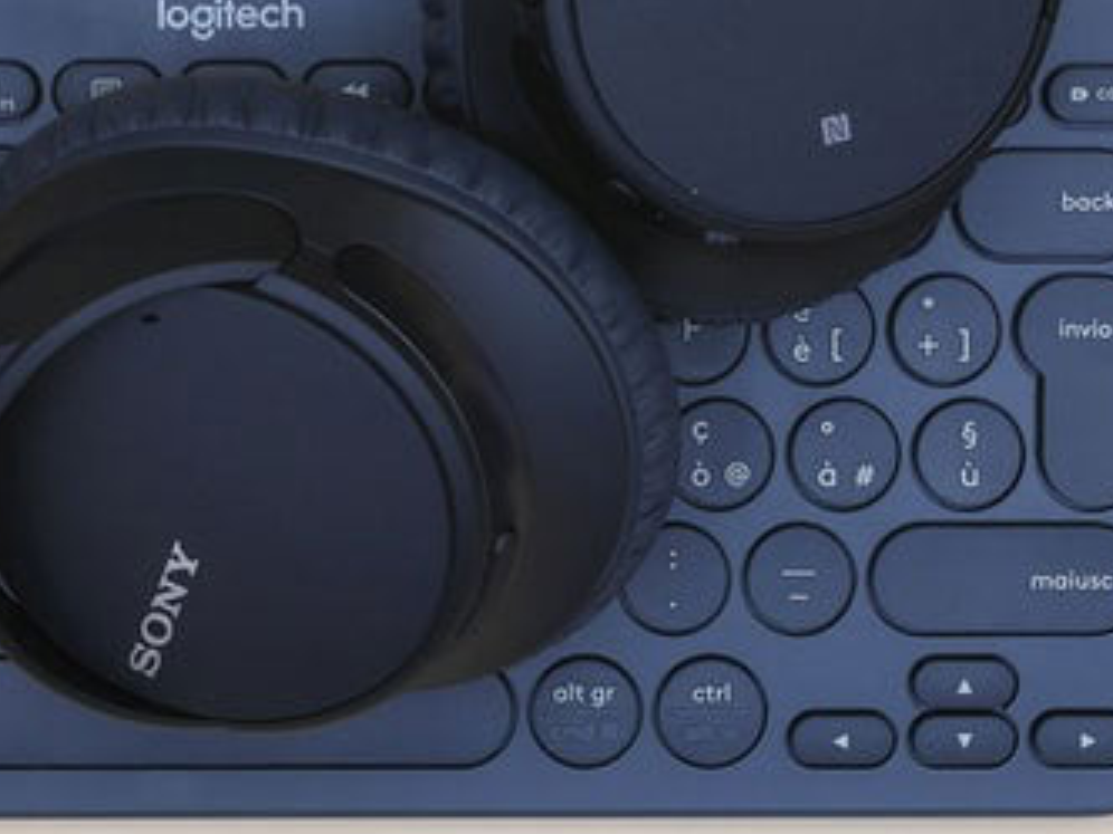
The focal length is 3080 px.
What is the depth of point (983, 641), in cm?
47.3
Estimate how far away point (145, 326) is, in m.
0.396
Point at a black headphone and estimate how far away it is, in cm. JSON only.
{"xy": [323, 256], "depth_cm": 39.9}
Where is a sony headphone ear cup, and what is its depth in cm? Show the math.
Position in the image: (434, 179)
Edges: (98, 98), (675, 386)
Apparent size = sqrt((675 - 98)^2 + (386 - 98)^2) = 645 px
True size: about 8.5 cm
Depth = focal length * true size / apparent size = 3080 * 8.5 / 645 = 40.6 cm
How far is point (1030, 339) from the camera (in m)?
0.472
